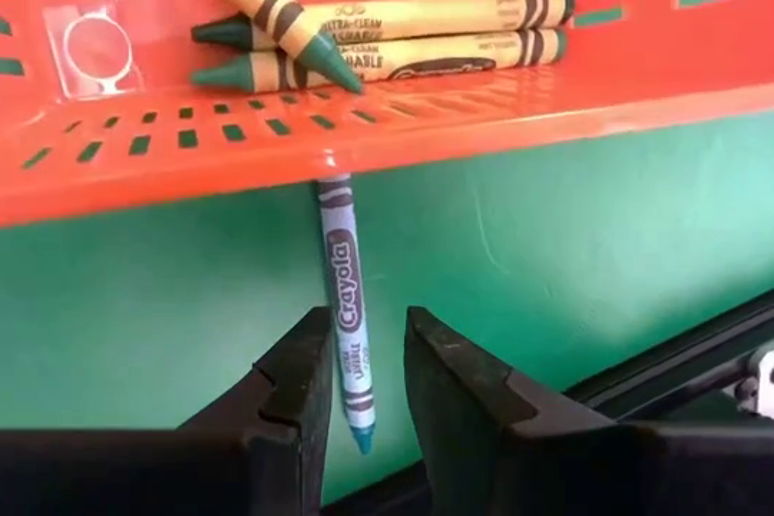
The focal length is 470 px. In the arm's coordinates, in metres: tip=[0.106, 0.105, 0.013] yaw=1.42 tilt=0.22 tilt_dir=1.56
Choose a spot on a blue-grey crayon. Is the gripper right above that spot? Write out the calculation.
Blue-grey crayon: at (346, 310)
Where the gripper would land: (354, 298)
Error right in the picture ≈ -0.002 m
Error up in the picture ≈ -0.003 m
Picture right, in the arm's axes = (cos(yaw), sin(yaw)) = (cos(1.42), sin(1.42)) = (0.150, 0.989)
Picture up, in the arm's axes = (-sin(yaw), cos(yaw)) = (-0.989, 0.150)
Move = error right · picture right + error up · picture up = -0.002 · (0.150, 0.989) + (-0.003) · (-0.989, 0.150) = (0.003, -0.002) m
New position = tip + move = (0.106, 0.105) + (0.003, -0.002) = (0.109, 0.103) m
Distance to move = √(0.003² + (-0.002)²) = 0.004 m
Lined up (within 0.02 m)? 0.004 < 0.02, so yes
